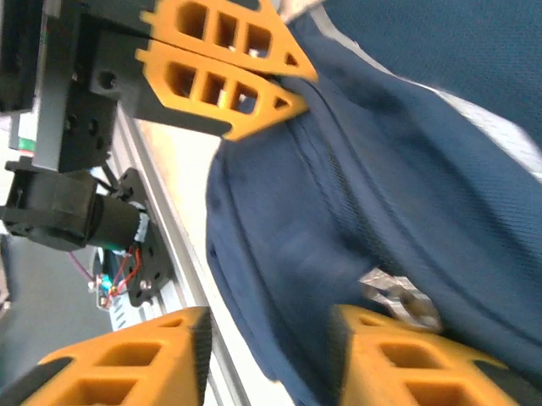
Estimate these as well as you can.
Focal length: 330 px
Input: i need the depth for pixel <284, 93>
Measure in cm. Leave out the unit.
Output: 12.8
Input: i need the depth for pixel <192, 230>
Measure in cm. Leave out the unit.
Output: 38.4
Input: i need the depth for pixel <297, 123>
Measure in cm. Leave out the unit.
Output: 13.8
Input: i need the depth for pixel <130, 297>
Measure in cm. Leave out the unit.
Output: 40.0
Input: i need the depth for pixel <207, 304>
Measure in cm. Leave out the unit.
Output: 33.9
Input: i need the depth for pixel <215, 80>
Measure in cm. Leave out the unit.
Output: 12.3
